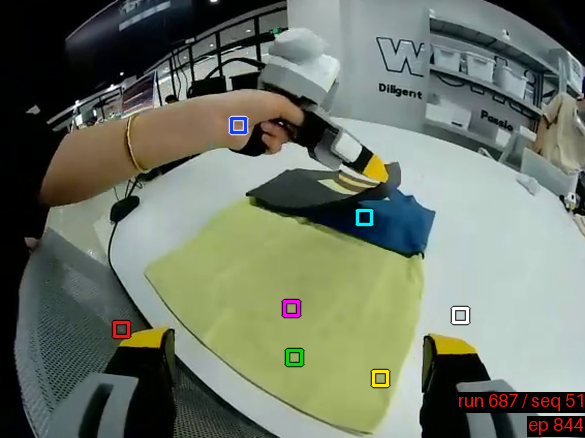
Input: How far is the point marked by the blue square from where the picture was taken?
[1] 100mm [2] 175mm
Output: [2] 175mm
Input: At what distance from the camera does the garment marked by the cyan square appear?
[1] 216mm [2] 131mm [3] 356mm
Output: [3] 356mm
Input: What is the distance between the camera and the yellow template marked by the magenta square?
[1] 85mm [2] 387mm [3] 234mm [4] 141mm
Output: [3] 234mm
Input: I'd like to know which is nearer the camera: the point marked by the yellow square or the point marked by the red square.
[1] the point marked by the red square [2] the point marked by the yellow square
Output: [2] the point marked by the yellow square
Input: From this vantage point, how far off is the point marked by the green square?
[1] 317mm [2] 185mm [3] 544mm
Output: [2] 185mm
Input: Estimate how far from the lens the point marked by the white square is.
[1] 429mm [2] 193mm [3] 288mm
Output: [2] 193mm
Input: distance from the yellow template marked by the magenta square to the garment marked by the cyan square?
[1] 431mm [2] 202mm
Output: [2] 202mm
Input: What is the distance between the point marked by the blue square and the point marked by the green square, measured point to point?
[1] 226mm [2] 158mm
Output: [1] 226mm
